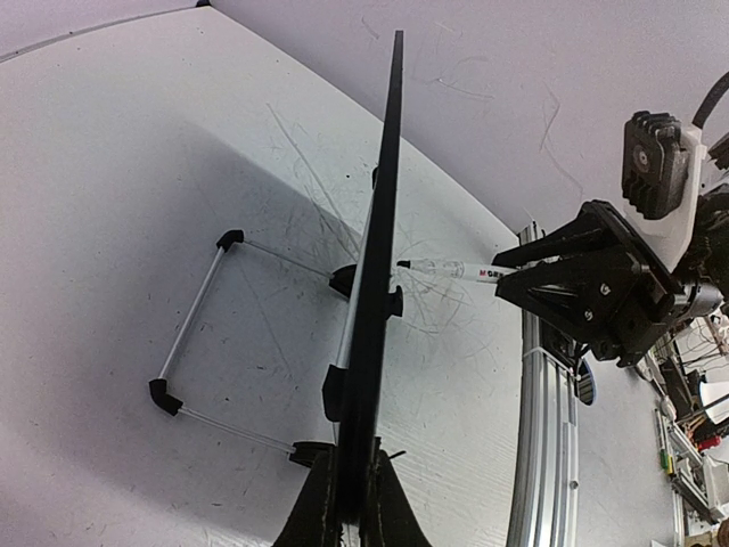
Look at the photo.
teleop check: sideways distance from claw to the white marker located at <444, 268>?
It's 0.048m right.
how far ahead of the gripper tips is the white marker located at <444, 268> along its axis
Still 0.123m.
